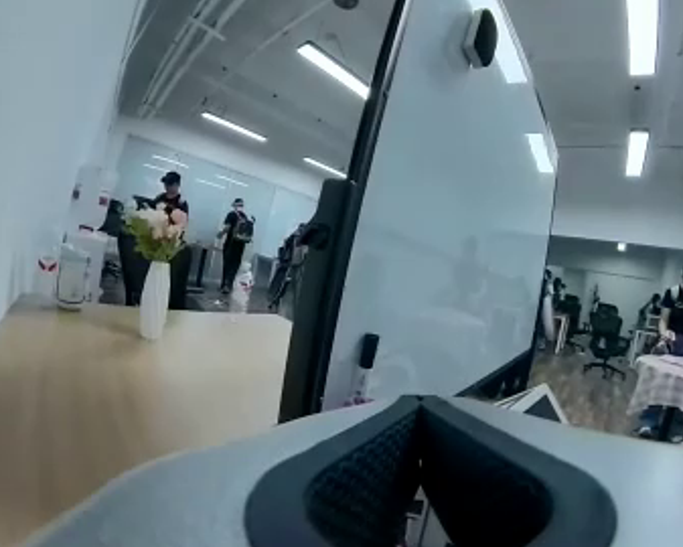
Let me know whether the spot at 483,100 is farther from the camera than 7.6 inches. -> yes
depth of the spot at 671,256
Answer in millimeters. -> That's 3060 millimeters.
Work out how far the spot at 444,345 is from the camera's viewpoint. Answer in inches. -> About 20.2 inches.
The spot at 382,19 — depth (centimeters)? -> Roughly 248.7 centimeters.
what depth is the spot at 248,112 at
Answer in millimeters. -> Approximately 5053 millimeters.
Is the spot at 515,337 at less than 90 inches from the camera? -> yes
